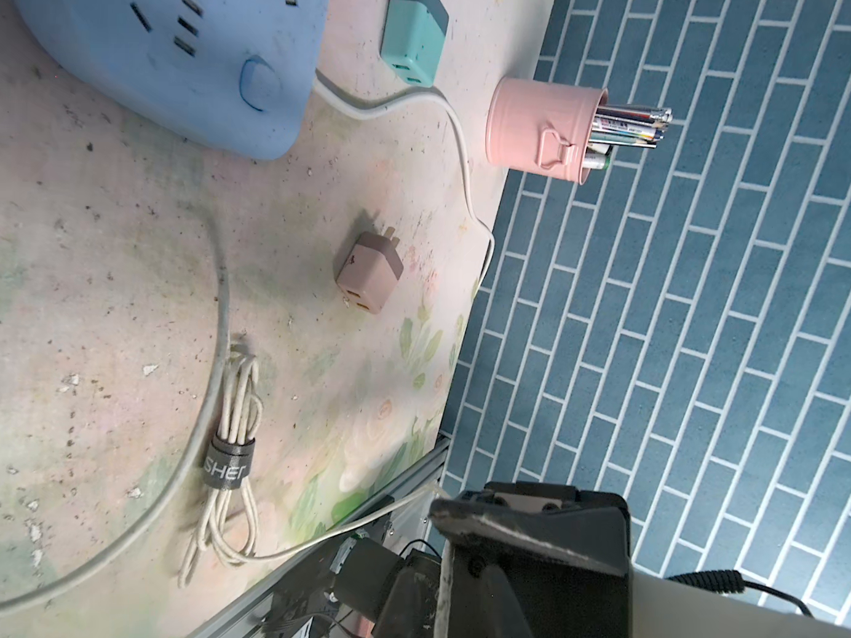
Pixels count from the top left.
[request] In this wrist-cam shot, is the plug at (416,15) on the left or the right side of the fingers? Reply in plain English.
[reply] To line up with the plug at (416,15), the gripper must shift left.
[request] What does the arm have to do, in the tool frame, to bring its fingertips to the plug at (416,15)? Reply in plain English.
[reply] The TCP reaches the plug at (416,15) after a tool-frame translation of 21 millimeters to the left, 142 millimeters up and 258 millimeters forward.
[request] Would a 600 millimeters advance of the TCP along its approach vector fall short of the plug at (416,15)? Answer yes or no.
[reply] no
